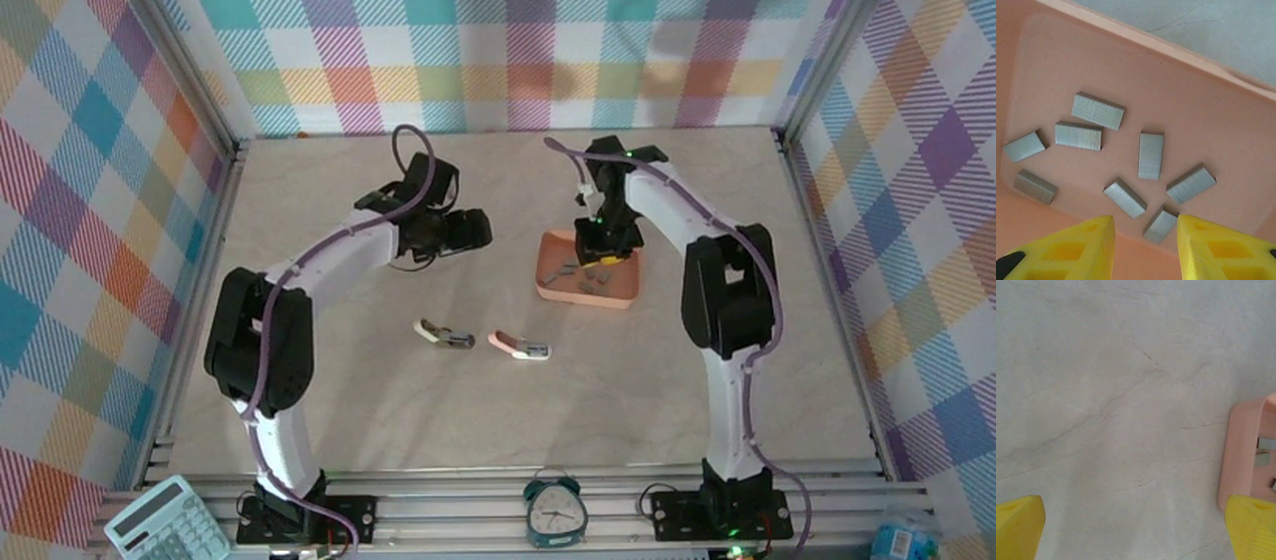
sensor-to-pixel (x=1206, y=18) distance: 4 inches
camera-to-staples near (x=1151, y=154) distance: 5 inches
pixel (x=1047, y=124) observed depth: 5 inches
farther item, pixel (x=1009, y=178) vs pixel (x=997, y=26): pixel (x=1009, y=178)
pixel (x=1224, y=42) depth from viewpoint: 4 inches
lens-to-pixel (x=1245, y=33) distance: 4 inches
